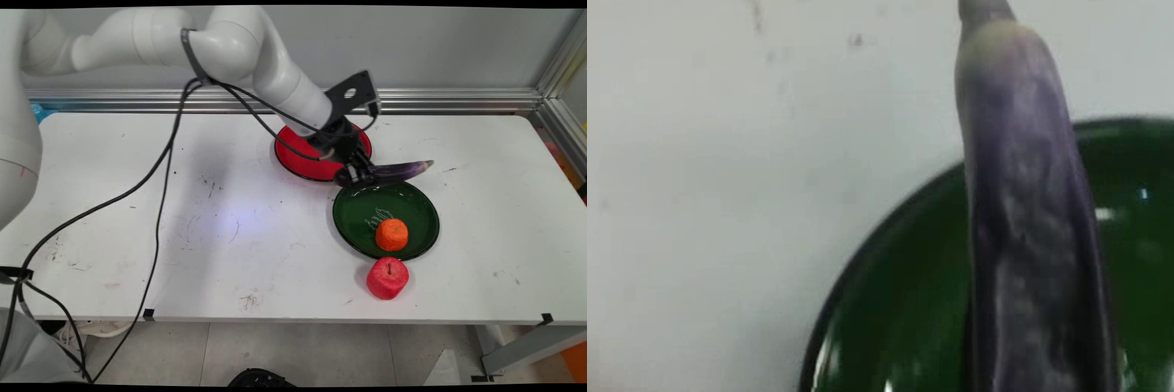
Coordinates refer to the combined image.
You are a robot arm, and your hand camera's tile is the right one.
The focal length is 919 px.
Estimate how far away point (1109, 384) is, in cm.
16.3
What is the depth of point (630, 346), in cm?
34.2
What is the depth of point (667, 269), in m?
0.354
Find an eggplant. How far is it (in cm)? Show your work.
Location: (1033, 329)
Edge pixels: (971, 291), (1102, 289)
Span in pixels = sqrt((1102 - 971)**2 + (291 - 289)**2) = 131 px
Physical span ~ 2.3 cm
Depth = focal length * physical span / span in pixels = 919 * 2.3 / 131 = 16.1 cm
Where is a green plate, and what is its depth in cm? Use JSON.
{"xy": [875, 391], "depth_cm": 31.4}
